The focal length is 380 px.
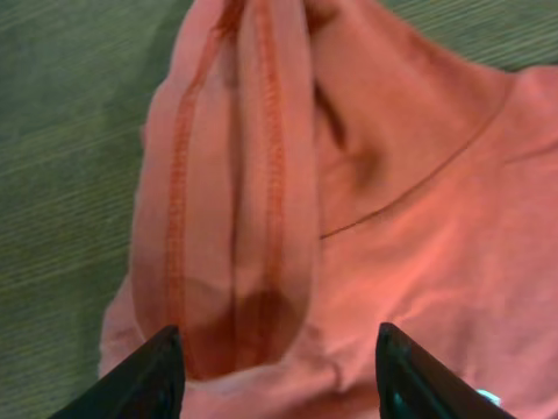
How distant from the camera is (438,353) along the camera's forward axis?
15.1 centimetres

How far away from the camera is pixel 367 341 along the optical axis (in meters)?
0.146

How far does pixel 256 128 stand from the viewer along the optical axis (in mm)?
131

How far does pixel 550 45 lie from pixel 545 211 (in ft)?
0.231

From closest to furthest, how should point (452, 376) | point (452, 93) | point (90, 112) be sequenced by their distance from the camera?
point (452, 376) < point (452, 93) < point (90, 112)

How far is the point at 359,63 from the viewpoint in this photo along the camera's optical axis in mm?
146

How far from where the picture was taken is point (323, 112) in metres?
0.149

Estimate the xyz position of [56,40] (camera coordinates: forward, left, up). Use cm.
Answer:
(17.8, 10.5, 8.0)

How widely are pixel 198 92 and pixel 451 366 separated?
14.6 centimetres

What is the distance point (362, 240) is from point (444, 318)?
0.048 meters

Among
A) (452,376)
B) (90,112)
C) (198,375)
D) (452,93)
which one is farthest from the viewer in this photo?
(90,112)

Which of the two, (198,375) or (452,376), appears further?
(198,375)

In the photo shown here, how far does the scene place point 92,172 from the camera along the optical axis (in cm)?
17.1

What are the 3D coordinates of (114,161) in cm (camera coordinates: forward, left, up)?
(17.0, 7.4, 2.2)

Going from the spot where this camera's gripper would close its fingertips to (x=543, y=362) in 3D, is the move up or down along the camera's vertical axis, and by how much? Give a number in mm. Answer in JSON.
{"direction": "down", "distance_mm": 27}

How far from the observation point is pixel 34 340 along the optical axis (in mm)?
167

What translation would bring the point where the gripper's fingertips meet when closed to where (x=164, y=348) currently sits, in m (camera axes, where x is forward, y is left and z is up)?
(-0.014, 0.025, 0.004)

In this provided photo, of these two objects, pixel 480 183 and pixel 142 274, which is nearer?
pixel 142 274

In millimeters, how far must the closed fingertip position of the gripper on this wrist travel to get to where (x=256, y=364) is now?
40

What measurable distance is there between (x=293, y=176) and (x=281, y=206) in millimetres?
11

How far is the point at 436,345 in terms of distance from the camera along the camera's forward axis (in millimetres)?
151

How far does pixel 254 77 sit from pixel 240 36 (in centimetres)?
2.1

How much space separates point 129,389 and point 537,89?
181mm

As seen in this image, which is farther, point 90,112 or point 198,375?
point 90,112

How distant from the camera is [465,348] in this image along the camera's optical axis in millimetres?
151

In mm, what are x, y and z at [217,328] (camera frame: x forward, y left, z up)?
(126, 20, -40)

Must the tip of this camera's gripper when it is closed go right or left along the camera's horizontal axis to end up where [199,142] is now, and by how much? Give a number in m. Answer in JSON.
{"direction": "left", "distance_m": 0.028}
